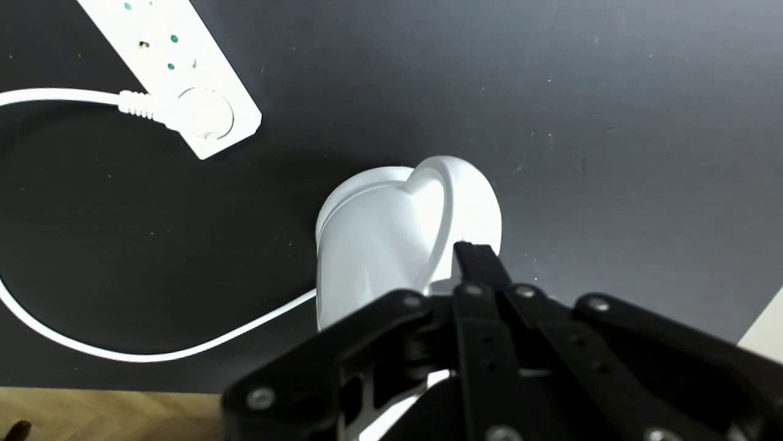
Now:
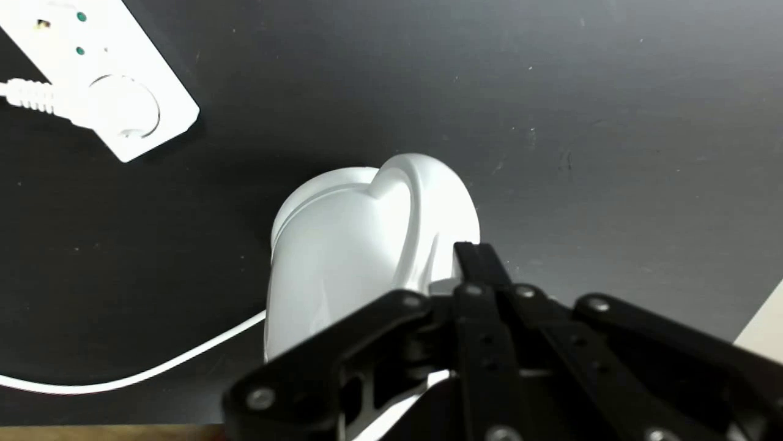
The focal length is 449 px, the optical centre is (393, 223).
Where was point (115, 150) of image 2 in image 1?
[195, 150]
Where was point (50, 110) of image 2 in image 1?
[150, 116]
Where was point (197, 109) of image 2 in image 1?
[260, 115]
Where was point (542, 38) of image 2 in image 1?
[560, 54]
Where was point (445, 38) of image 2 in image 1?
[474, 55]
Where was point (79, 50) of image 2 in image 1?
[170, 66]
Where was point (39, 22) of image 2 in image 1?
[141, 43]
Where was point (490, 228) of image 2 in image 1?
[511, 224]
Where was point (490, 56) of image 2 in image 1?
[514, 69]
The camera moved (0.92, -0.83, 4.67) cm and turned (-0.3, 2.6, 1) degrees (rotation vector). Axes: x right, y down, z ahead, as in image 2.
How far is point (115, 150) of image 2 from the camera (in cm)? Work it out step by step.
Same point in image 1: (195, 150)
Lens distortion: small
Without the rotation = (195, 150) rotated by (0.3, -2.6, -1) degrees = (169, 150)
Shift in x = 169 − 115 = 54 px
Pixels from centre = 169 − 393 = -224 px
Depth = (focal length × move right − pixels from centre × move ahead) / shift = (449 × 0.92 − (-224) × 4.67) / 54 = (413.08 − (-1046.08)) / 54 = 1459.16 / 54 = 27.0 cm
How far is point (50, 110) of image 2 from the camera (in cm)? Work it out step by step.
Same point in image 1: (150, 116)
Lens distortion: small
Without the rotation = (150, 116) rotated by (0.3, -2.6, -1) degrees = (121, 115)
Shift in x = 121 − 50 = 71 px
Pixels from centre = 121 − 393 = -272 px
Depth = (focal length × move right − pixels from centre × move ahead) / shift = (449 × 0.92 − (-272) × 4.67) / 71 = (413.08 − (-1270.24)) / 71 = 1683.32 / 71 = 23.7 cm
